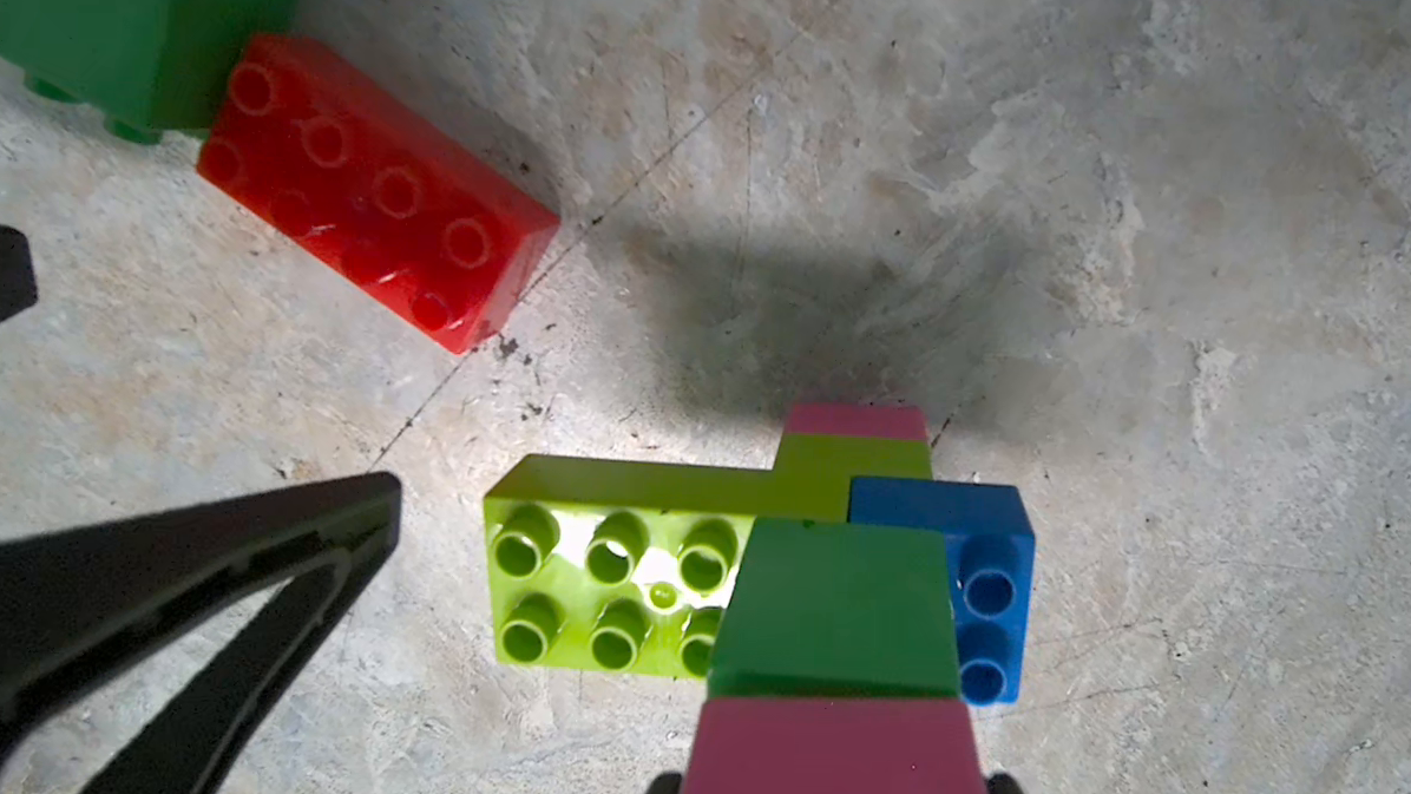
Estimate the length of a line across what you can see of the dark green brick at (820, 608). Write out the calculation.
True size ≈ 3.1 cm
Endpoints: (727, 608), (952, 608)
Size in the image = 952 - 727 = 225 px
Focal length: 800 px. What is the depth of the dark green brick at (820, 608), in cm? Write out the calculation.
Distance from the camera = focal length * true size / size in the image = 800 * 3.1 / 225 = 11.0 cm
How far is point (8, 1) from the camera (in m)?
0.143
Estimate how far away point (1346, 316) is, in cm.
17.9
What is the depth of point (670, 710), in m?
0.212
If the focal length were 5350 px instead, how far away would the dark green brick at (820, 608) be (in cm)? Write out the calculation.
Distance from the camera = focal length * true size / size in the image = 5350 * 3.1 / 225 = 73.7 cm
